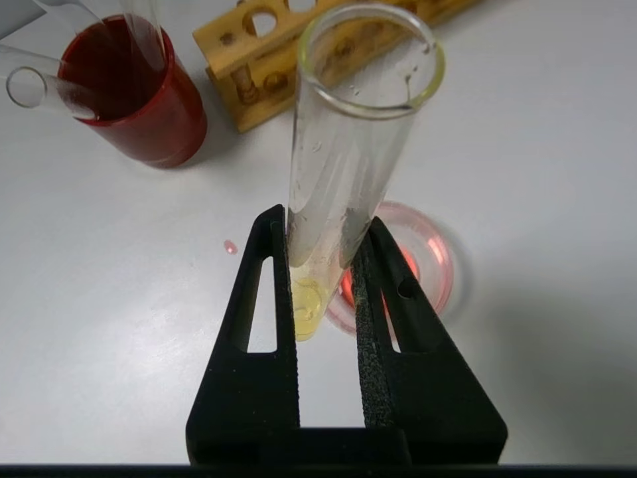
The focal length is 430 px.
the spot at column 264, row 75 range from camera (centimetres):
34.3
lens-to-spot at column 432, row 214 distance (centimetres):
32.4
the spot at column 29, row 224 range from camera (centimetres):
34.6
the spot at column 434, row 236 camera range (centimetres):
31.8
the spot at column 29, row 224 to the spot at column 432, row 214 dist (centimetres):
33.3
